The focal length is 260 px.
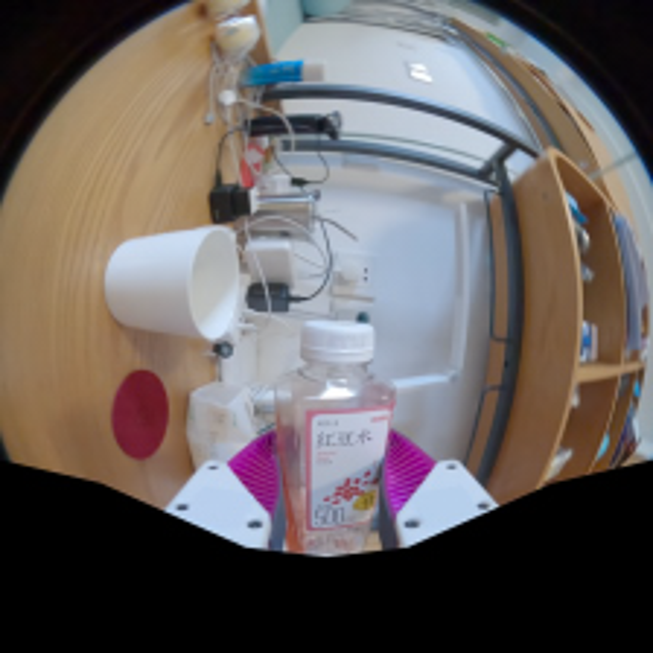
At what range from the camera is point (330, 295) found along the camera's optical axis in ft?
1.563

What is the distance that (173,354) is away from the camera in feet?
0.769

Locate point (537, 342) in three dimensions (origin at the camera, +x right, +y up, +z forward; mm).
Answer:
(345, -28, 309)

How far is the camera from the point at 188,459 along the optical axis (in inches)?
9.78

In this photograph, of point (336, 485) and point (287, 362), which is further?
point (287, 362)

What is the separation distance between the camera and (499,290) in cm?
41.9

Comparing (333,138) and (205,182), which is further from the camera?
(333,138)

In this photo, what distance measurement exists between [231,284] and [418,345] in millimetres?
394

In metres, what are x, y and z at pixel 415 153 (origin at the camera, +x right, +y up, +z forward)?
(0.190, 0.373, 0.433)

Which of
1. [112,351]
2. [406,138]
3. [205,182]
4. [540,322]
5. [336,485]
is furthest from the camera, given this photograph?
[406,138]

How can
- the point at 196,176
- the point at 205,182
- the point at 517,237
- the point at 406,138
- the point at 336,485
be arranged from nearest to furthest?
the point at 336,485 < the point at 196,176 < the point at 205,182 < the point at 517,237 < the point at 406,138

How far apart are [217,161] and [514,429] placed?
620mm

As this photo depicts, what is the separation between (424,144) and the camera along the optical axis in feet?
1.456

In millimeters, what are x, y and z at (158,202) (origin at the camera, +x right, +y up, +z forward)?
(-152, 111, 172)

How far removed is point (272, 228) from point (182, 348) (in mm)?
211

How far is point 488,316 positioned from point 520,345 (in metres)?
0.138

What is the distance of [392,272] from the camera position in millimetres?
479

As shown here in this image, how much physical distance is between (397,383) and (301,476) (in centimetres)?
34.6

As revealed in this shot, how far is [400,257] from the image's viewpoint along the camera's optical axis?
0.479 metres

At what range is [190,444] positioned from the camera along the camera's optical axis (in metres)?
0.253

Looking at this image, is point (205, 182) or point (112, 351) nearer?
point (112, 351)

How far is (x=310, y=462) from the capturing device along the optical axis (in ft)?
0.327

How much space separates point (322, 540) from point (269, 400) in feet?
1.054
